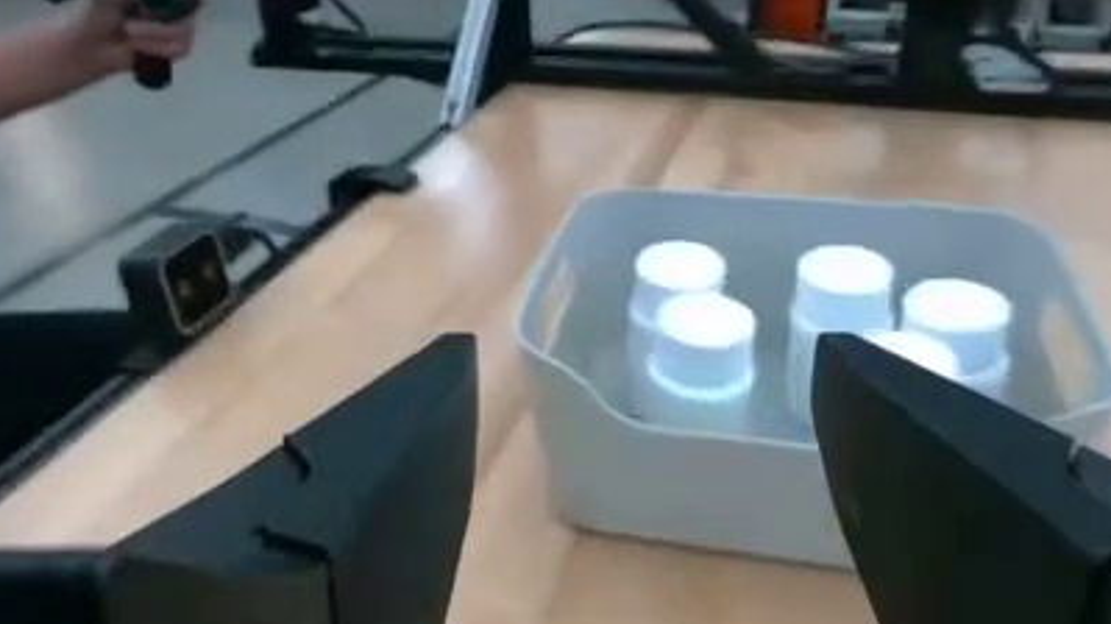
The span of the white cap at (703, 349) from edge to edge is 0.03 metres.
